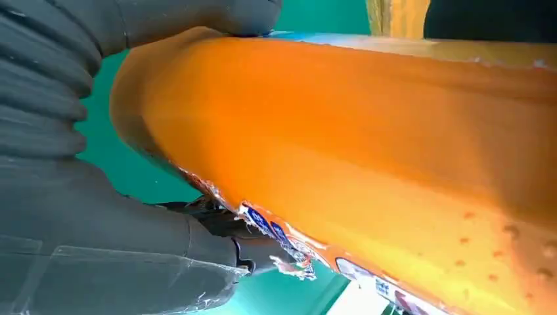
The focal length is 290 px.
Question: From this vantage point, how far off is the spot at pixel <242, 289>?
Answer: Roughly 43cm.

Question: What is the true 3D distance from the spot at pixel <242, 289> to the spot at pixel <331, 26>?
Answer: Roughly 38cm.

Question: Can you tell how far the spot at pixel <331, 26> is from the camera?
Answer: Roughly 31cm.

